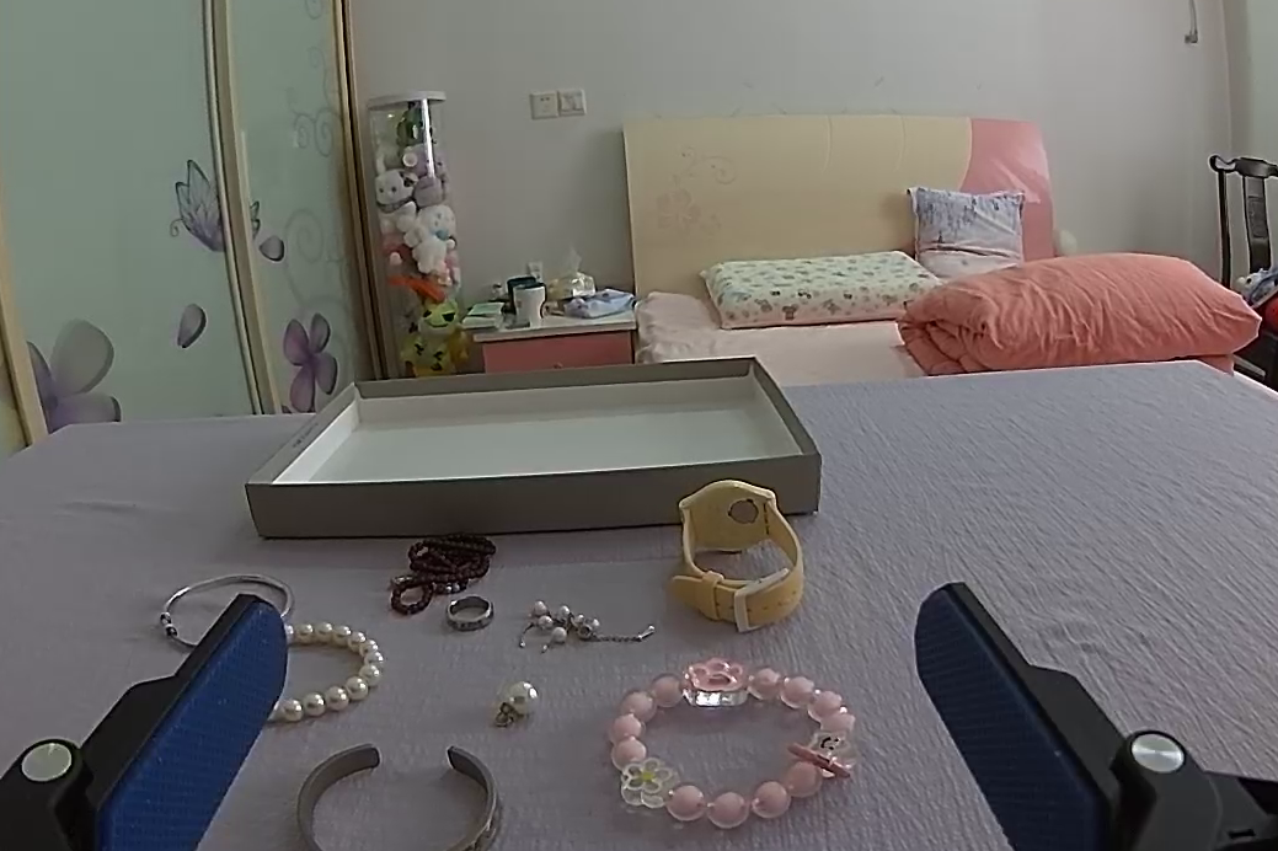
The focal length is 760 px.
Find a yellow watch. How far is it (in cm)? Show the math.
Location: (730, 514)
Opposite edges: (682, 547), (802, 565)
Size in pixels = sqrt((802 - 682)^2 + (565 - 547)^2) = 121 px
Real size ≈ 6.1 cm
Distance from the camera = focal length * real size / size in pixels = 760 * 6.1 / 121 = 38.3 cm
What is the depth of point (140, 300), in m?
1.235
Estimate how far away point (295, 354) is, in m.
1.887
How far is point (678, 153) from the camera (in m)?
2.328
